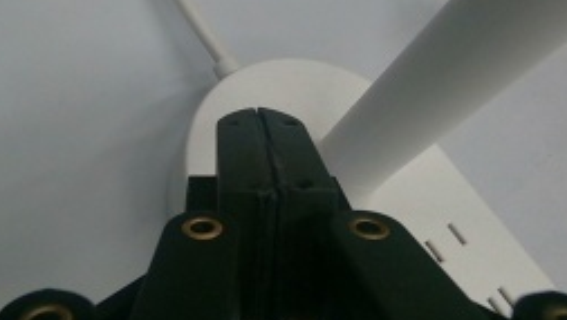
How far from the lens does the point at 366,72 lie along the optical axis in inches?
9.47

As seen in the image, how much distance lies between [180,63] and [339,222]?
0.470 ft

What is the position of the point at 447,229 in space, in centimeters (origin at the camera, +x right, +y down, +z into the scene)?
(5.4, 2.3, 17.5)

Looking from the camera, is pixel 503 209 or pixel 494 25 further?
pixel 503 209

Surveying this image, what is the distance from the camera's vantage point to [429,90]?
0.372 feet

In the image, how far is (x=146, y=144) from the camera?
177 millimetres

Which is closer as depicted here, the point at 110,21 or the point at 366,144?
the point at 366,144

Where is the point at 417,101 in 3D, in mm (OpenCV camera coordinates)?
(30, -14, 117)

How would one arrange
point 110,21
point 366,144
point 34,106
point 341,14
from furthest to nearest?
1. point 341,14
2. point 110,21
3. point 34,106
4. point 366,144

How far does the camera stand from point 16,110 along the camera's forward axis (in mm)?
162

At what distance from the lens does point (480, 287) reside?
169mm

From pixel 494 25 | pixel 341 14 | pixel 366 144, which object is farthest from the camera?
pixel 341 14

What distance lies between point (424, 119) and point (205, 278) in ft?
0.254

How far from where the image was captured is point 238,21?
22.5 cm

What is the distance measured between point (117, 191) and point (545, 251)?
181 millimetres

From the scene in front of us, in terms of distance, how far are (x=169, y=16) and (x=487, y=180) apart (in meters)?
0.162

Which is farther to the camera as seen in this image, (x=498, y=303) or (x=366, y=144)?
(x=498, y=303)

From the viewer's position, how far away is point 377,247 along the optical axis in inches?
2.79

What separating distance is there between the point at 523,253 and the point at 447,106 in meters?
0.092

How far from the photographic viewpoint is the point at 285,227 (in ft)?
0.260

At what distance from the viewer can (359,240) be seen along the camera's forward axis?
72mm

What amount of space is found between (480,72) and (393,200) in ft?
0.240

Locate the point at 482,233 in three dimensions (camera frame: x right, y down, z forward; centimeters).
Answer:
(6.7, 2.5, 18.0)
